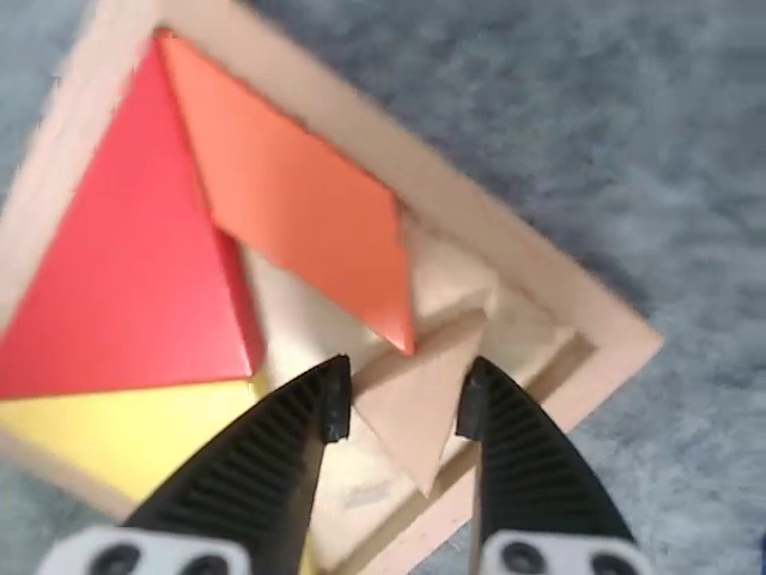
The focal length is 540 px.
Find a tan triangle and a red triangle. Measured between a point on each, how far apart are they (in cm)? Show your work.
Tan triangle: at (419, 401), depth ≈ 11.9 cm
Red triangle: at (133, 262), depth ≈ 11.4 cm
Offset across the image ≈ 6.8 cm
Depth offset = 11.9 - 11.4 = 0.5 cm
Straight-line distance = sqrt(offset across the image^2 + depth offset^2) = sqrt(6.8^2 + 0.5^2) = 6.8 cm
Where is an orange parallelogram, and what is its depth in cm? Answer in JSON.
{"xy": [299, 204], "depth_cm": 10.5}
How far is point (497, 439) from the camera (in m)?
0.097
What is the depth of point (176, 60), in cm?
9.7
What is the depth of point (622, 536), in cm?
7.8
